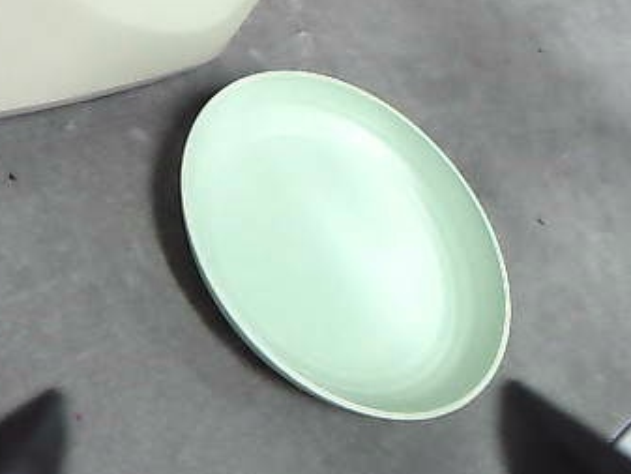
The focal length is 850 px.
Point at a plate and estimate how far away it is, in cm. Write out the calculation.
Position in the image: (349, 250)
Endpoints: (204, 106), (484, 387)
Apparent size = sqrt((484 - 204)^2 + (387 - 106)^2) = 397 px
Real size: about 20.1 cm
Distance from the camera = focal length * real size / apparent size = 850 * 20.1 / 397 = 43.0 cm
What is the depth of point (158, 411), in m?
0.356
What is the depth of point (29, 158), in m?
0.388
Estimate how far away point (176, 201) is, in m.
0.421
